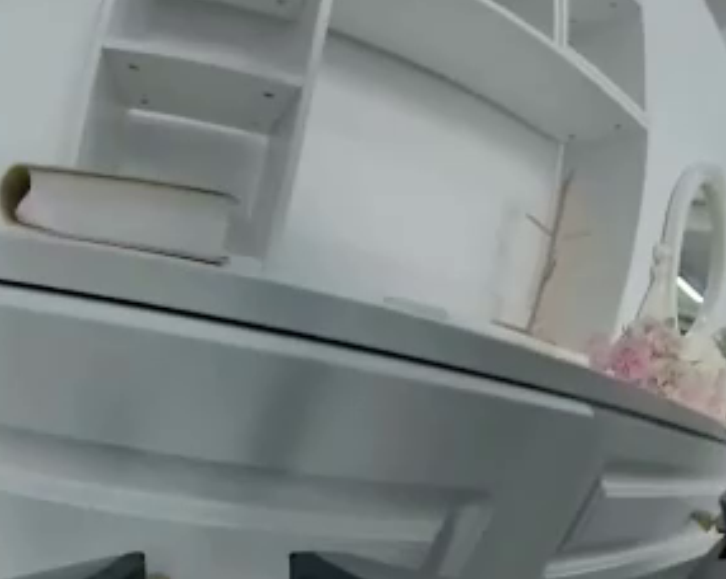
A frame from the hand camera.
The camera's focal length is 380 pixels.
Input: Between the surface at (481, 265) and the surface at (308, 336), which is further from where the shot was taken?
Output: the surface at (481, 265)
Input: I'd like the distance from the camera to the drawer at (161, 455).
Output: roughly 11.0 cm
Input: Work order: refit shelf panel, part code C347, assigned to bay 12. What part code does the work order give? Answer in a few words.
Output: C347
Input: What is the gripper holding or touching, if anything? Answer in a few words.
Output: Nothing that can be seen
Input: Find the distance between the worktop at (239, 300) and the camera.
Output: roughly 12.3 cm
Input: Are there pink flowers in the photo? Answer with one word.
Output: Yes
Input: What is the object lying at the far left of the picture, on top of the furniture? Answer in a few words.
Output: A thick book
